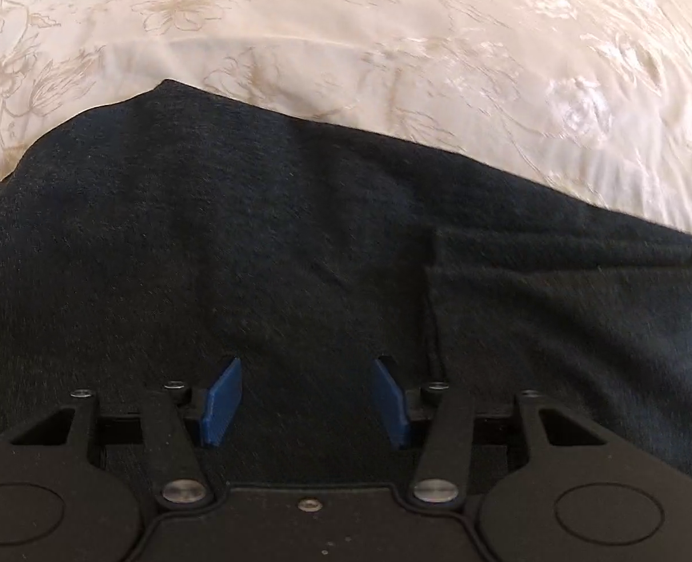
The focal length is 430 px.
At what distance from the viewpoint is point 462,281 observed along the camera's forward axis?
0.623ft

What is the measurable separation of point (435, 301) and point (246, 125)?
0.423 ft

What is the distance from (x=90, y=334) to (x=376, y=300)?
134 millimetres

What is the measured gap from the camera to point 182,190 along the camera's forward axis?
0.632ft

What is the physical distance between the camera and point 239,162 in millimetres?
200

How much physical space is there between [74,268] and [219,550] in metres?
0.18

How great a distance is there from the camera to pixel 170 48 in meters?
0.23

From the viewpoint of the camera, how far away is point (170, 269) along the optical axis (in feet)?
0.60

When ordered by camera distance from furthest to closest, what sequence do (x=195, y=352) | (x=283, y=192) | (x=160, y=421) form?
(x=283, y=192)
(x=195, y=352)
(x=160, y=421)

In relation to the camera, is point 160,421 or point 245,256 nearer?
point 160,421

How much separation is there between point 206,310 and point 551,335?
0.16 m

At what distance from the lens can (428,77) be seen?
0.23m

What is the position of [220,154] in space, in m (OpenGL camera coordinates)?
(-0.062, 0.063, -0.200)

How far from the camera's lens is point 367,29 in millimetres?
242

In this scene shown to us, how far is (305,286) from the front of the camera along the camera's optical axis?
18.9 cm

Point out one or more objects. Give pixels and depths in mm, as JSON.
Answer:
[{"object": "cream floral bedspread", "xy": [364, 8], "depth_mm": 249}]

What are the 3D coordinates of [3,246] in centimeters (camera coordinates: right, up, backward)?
(-16.8, 1.6, -15.9)

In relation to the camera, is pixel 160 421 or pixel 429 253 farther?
pixel 429 253
